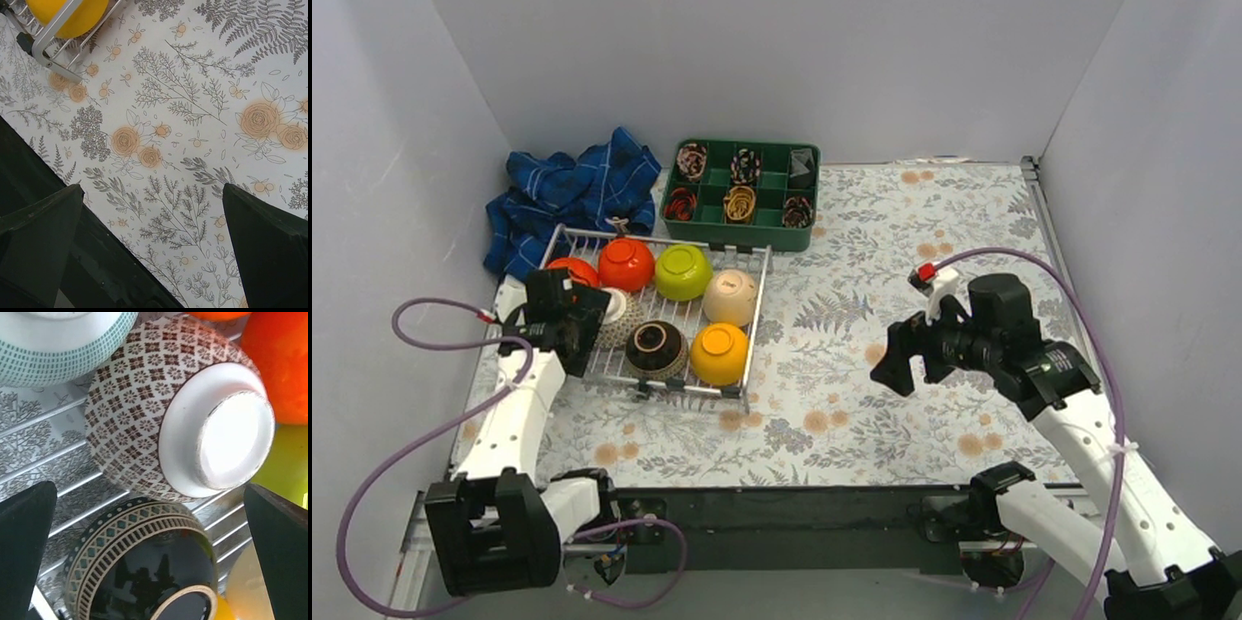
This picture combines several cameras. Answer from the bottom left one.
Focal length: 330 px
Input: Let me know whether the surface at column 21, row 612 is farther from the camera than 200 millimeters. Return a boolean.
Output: false
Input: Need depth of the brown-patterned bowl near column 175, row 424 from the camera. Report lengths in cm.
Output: About 15.0 centimeters from the camera.
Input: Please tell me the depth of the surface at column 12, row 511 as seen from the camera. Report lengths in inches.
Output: Depth: 4.2 inches.
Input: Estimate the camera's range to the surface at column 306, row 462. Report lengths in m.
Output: 0.246 meters, roughly.
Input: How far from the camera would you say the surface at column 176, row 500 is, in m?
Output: Around 0.185 meters.
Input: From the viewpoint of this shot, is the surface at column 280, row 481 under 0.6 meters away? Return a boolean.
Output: true
